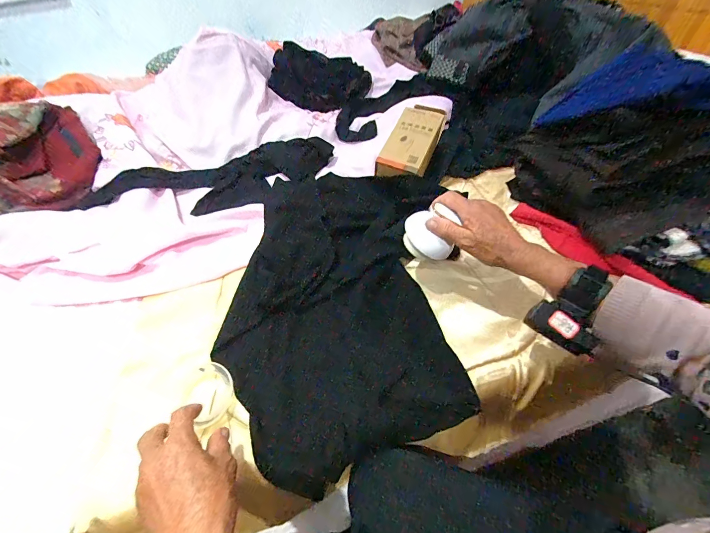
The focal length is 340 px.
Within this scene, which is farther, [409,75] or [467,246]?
[409,75]

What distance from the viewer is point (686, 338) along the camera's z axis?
314 millimetres

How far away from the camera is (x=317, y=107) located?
0.953 meters

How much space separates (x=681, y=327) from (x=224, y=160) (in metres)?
0.802

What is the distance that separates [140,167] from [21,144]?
0.801ft

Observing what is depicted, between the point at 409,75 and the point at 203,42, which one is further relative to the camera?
the point at 409,75

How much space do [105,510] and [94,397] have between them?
0.159 metres

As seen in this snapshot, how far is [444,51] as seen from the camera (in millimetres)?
876

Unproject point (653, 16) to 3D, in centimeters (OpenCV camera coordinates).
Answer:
(55.9, -46.7, 63.6)

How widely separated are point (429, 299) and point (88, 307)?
0.542 m

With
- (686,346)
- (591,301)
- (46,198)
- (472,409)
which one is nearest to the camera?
(686,346)

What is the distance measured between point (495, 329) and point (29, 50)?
1924mm

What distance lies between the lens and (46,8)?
1247 millimetres

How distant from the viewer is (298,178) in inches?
28.13

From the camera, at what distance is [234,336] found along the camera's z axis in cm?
47.9

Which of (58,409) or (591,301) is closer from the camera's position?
(591,301)

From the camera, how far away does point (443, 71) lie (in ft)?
2.831

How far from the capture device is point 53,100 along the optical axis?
2.739 ft

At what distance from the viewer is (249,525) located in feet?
1.410

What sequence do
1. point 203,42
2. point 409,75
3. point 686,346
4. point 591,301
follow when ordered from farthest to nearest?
point 409,75 → point 203,42 → point 591,301 → point 686,346

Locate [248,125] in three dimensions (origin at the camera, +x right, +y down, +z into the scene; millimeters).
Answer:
(-243, -322, 774)

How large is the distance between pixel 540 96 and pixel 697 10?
0.285 meters

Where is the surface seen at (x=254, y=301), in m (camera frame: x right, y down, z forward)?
(-0.153, 0.053, 0.513)
